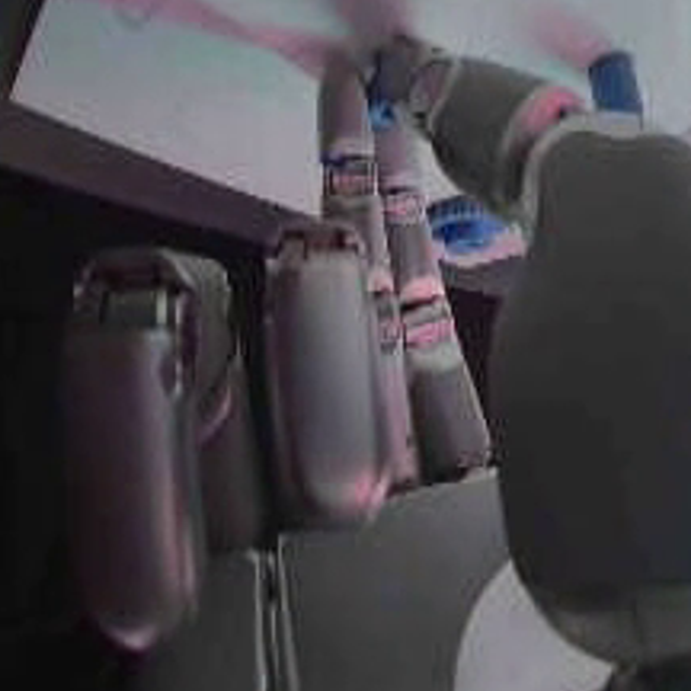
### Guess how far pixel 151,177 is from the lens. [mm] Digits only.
235

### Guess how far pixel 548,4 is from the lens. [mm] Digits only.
100

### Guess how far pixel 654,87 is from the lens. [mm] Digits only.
129

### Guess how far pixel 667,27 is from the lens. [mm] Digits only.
97

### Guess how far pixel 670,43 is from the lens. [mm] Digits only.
104

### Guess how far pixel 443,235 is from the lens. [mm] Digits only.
267

